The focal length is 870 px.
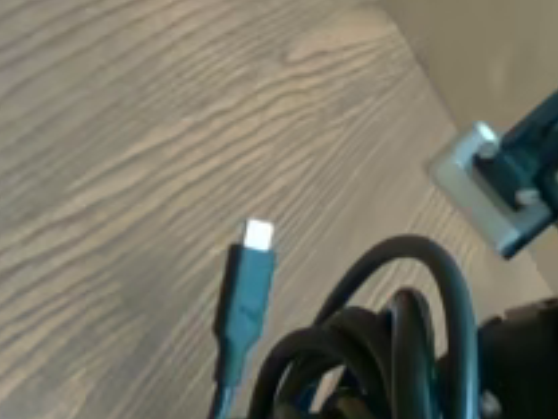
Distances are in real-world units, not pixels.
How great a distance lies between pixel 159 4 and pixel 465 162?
12.92 inches

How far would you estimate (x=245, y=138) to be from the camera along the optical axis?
1.841 feet

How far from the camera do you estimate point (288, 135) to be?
60.7 cm

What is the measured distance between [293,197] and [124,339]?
0.644 ft

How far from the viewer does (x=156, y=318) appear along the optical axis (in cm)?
42.8

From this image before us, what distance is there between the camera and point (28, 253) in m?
0.39

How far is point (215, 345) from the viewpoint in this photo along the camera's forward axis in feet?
1.48

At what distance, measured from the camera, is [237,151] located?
0.55m

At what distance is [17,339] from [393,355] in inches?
11.16

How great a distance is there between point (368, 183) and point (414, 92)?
202 mm

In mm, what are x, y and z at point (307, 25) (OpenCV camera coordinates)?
(25, -144, 705)

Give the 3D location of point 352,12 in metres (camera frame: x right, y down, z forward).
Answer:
(0.069, -0.177, 0.799)

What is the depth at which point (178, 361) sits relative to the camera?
42.6 cm

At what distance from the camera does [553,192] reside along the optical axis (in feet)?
0.84

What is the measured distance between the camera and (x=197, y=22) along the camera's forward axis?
57.7cm

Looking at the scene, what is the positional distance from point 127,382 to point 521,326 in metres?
0.20

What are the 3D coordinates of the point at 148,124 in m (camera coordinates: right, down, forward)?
(-0.067, -0.045, 0.492)
